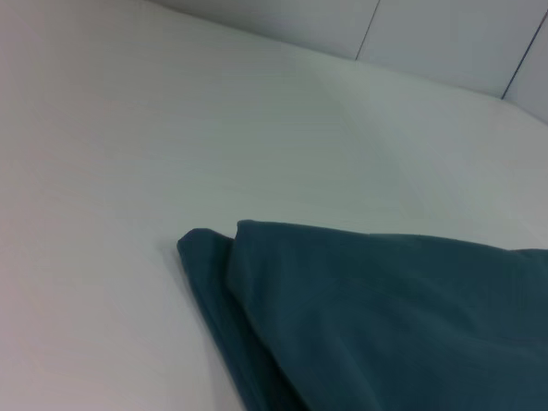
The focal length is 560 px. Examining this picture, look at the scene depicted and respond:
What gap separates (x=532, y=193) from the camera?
68.4cm

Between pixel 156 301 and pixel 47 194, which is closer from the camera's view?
pixel 156 301

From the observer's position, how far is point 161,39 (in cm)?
73.9

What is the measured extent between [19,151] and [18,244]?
0.104 m

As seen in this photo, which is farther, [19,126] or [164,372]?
[19,126]

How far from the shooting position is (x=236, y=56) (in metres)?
0.793

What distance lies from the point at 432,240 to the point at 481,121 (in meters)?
0.573

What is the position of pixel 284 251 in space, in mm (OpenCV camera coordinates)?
(7, 30, 363)

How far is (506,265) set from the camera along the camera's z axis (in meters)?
0.467

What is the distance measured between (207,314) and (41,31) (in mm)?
450

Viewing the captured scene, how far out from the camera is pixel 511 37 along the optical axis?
117.3cm

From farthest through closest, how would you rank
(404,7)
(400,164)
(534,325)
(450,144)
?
(404,7) > (450,144) > (400,164) > (534,325)

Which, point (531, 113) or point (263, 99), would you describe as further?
point (531, 113)

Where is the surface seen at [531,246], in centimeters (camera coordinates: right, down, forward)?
(23.9, 3.8, 52.7)

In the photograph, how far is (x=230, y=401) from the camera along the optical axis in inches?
9.65

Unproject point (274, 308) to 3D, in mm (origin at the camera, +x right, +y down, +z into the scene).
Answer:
(0, 55, 296)

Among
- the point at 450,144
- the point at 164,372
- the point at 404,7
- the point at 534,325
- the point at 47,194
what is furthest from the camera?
the point at 404,7

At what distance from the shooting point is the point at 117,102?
50.0cm

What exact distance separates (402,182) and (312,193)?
0.139 meters

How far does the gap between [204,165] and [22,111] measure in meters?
0.139

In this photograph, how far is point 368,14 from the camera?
3.391 feet

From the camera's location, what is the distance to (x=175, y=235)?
0.343 m

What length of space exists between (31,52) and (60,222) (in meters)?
0.294
